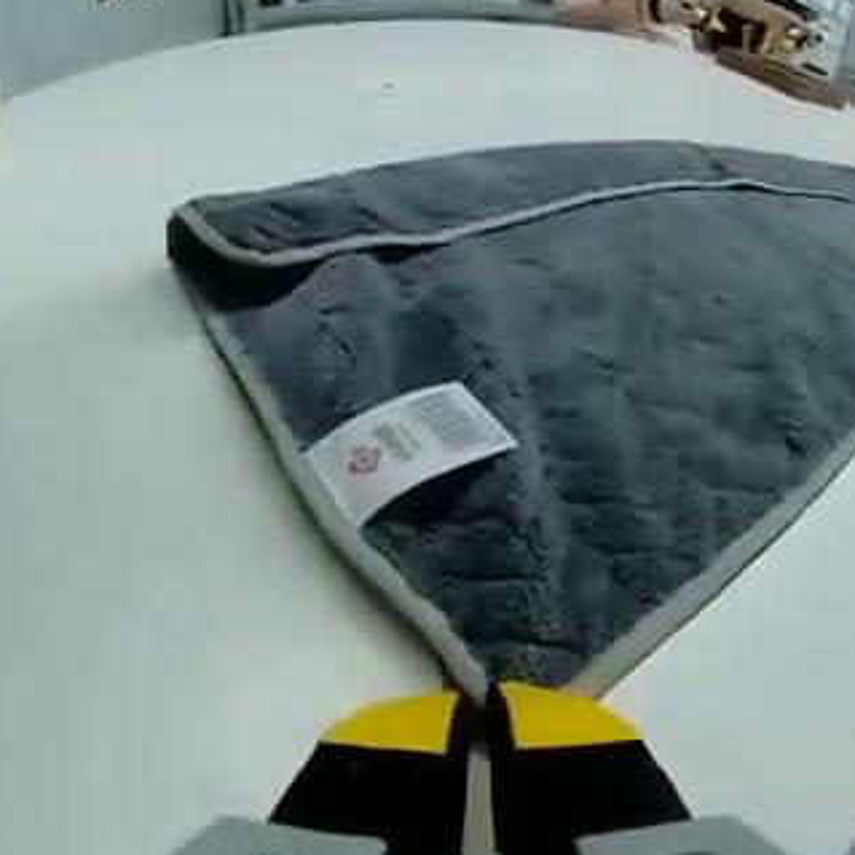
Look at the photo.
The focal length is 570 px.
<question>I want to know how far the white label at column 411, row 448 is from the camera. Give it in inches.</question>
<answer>Around 6.0 inches.</answer>
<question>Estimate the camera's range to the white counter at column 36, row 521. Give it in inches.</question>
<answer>Around 5.5 inches.</answer>
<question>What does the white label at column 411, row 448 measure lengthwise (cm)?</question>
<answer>Around 5.1 centimeters.</answer>
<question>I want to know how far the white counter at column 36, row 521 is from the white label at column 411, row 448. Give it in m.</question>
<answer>Around 0.125 meters.</answer>
